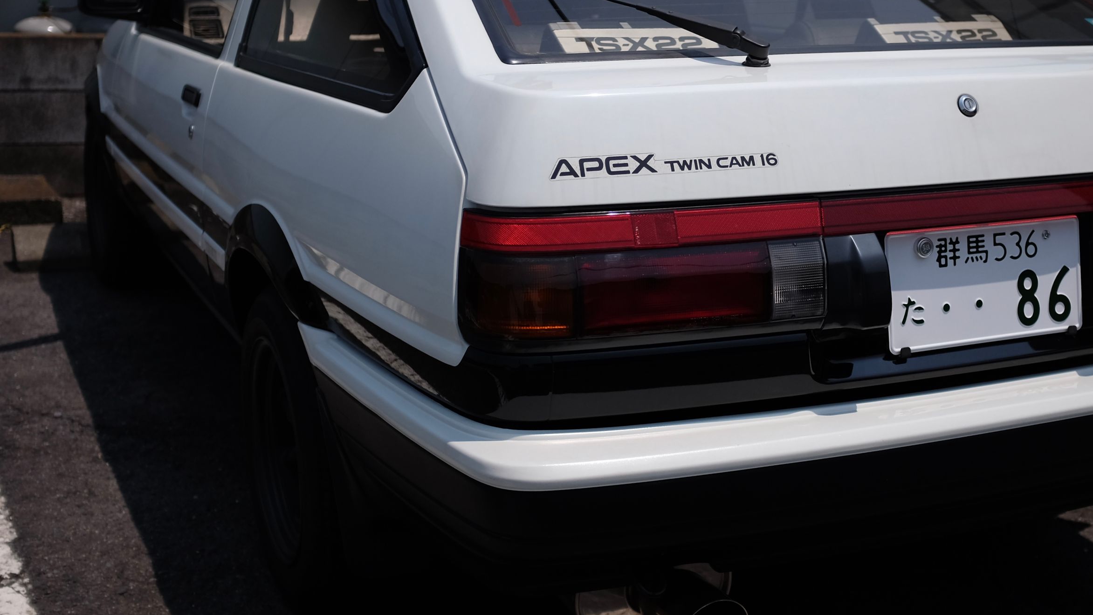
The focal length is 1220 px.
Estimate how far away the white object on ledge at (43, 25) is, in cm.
815.6
